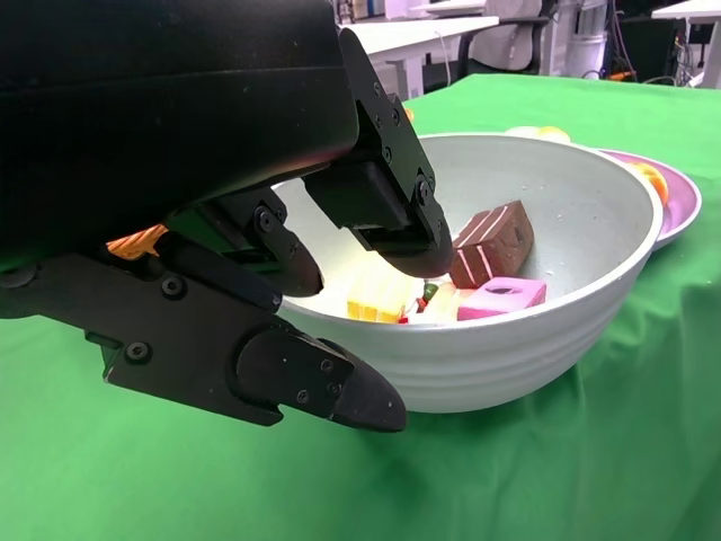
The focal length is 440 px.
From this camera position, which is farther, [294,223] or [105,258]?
[294,223]

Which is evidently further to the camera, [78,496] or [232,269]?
[78,496]

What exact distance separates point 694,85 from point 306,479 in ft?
11.247

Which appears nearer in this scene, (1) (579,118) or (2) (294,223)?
(2) (294,223)

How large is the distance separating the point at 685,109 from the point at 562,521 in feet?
1.881

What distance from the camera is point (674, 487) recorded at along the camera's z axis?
186mm

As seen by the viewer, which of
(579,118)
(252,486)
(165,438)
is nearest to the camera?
(252,486)

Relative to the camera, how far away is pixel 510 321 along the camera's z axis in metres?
0.138

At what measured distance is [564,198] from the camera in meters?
0.260

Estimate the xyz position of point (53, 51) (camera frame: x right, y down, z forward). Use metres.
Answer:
(-0.043, -0.030, 0.059)

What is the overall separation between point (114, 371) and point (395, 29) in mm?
1559

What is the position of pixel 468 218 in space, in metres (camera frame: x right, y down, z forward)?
(0.070, -0.038, 0.309)

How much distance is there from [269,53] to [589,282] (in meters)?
0.209

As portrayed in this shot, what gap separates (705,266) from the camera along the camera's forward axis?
0.292 metres

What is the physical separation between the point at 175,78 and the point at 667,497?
232 mm

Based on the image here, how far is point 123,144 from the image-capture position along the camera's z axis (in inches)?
2.59

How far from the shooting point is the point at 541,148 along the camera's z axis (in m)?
0.267

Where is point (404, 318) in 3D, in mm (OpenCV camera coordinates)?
(21, 27, 256)

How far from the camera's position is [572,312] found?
145 mm

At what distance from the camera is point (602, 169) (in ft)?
0.761

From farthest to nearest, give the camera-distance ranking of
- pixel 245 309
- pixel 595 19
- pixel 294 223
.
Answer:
pixel 595 19 > pixel 294 223 > pixel 245 309

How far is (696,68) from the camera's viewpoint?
9.711ft
